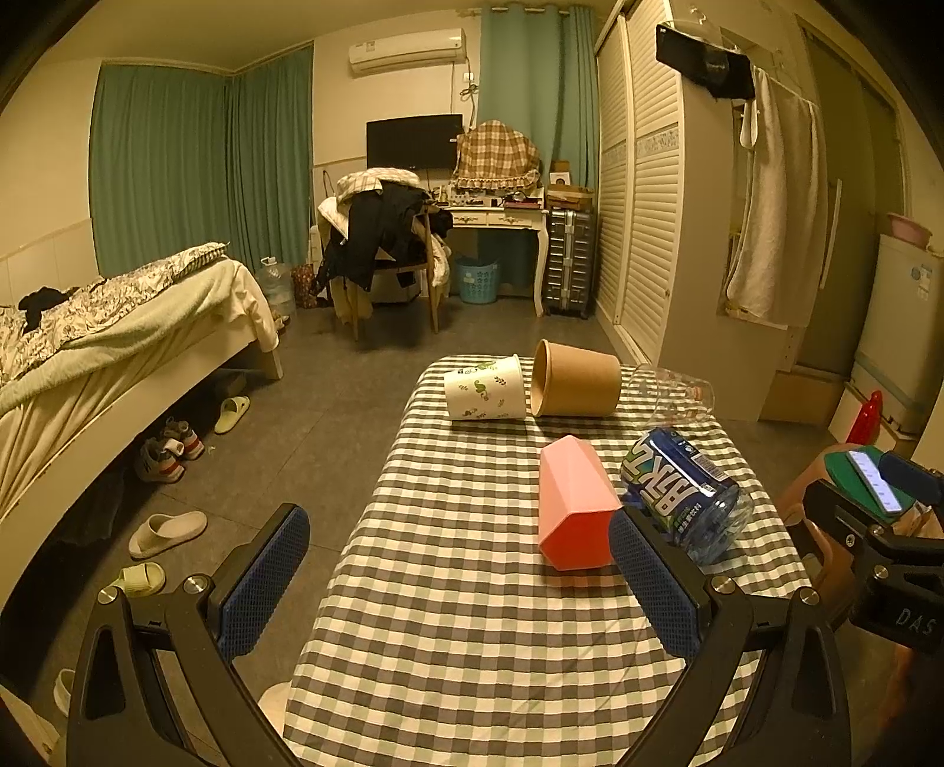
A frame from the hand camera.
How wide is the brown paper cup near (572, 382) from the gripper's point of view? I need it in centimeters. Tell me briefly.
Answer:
The real-world width of the brown paper cup near (572, 382) is close to 7.4 cm.
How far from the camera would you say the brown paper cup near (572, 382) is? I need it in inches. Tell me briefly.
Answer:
The range from the camera to the brown paper cup near (572, 382) is 14.2 in.
